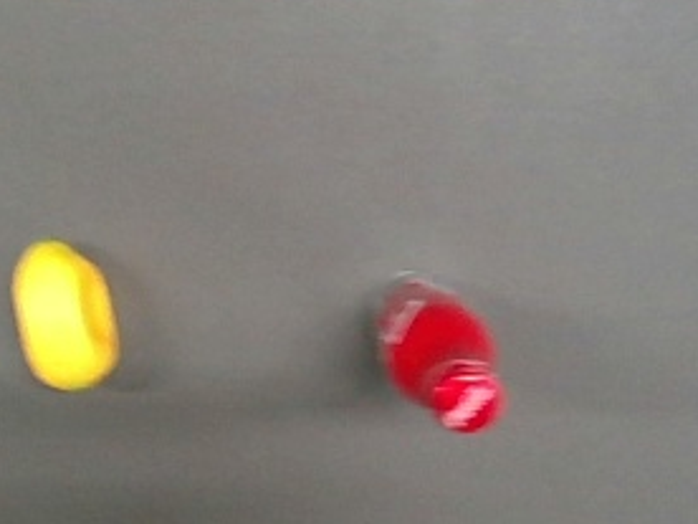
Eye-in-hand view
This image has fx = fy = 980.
the surface at (x=332, y=461) camera depth:
595 mm
the surface at (x=555, y=391) camera depth:
600 mm
the surface at (x=696, y=130) camera depth:
583 mm
the surface at (x=446, y=365) camera depth:
417 mm
the surface at (x=170, y=388) camera depth:
579 mm
